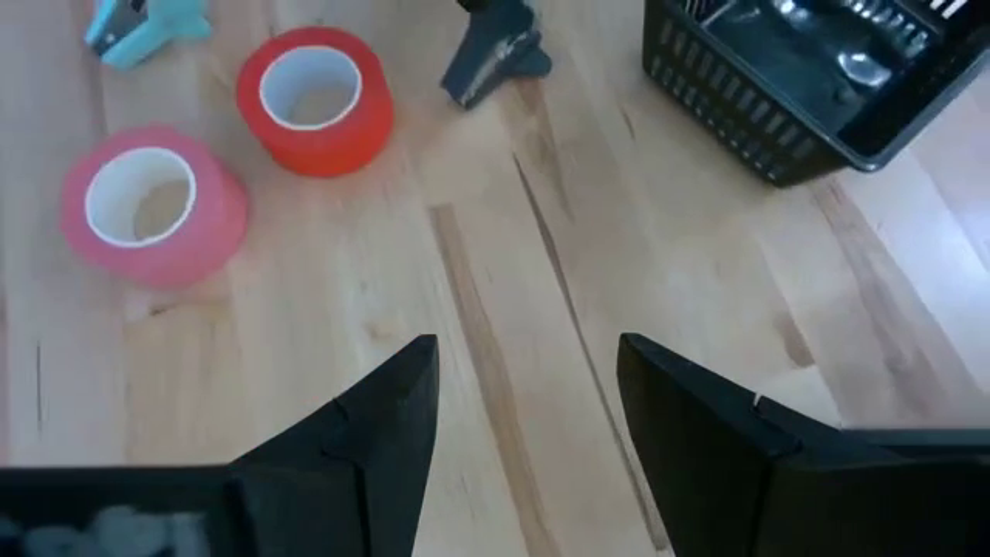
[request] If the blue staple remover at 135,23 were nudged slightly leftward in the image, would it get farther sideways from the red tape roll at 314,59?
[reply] yes
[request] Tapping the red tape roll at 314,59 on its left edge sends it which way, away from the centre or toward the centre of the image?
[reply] toward the centre
